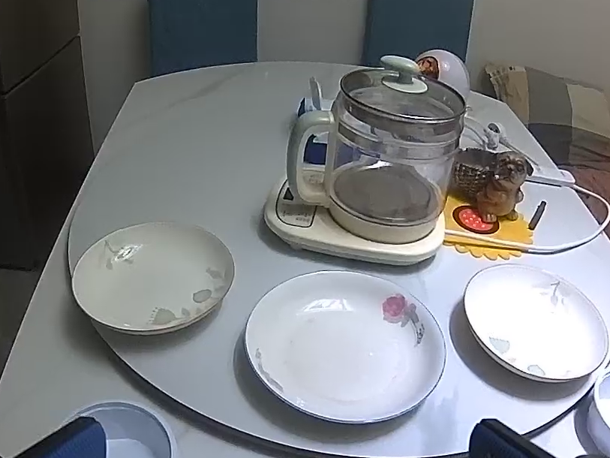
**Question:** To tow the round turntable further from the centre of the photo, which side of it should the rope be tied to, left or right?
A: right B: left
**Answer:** B: left

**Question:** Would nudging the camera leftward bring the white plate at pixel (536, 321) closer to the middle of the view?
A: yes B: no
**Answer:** B: no

